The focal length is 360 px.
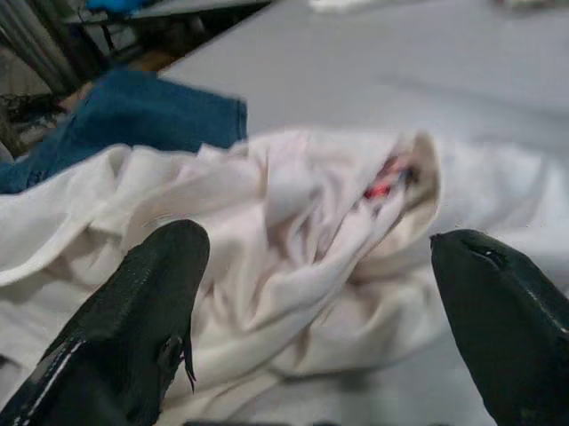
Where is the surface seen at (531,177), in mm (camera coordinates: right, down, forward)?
(115, -17, 173)

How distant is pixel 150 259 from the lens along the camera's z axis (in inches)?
2.90

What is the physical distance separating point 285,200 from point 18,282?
131 millimetres

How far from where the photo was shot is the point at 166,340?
0.241 feet

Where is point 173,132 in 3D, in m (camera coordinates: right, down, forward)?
(-0.077, -0.053, 0.242)

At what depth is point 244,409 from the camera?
0.136 metres

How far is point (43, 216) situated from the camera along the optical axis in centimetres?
17.2

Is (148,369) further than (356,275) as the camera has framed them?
No

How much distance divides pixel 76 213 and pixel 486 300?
16.7 centimetres

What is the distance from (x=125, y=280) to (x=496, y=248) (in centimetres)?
7.7

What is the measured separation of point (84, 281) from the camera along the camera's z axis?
163mm

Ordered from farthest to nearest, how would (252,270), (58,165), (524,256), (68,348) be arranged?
1. (58,165)
2. (252,270)
3. (524,256)
4. (68,348)

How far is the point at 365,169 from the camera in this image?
0.161 m

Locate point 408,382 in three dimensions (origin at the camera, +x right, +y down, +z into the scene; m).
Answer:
(0.047, 0.067, 0.143)

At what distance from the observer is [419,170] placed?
0.153 meters

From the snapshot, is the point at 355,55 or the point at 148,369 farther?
the point at 355,55

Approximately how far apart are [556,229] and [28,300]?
9.29 inches

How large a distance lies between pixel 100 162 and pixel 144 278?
140 mm

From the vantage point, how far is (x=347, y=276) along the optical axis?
131 millimetres

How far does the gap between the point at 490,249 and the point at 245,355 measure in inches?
3.36

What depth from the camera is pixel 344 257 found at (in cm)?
13.0

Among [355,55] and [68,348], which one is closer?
[68,348]

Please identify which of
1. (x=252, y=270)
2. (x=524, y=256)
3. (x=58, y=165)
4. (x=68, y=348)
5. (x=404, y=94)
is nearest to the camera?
(x=68, y=348)
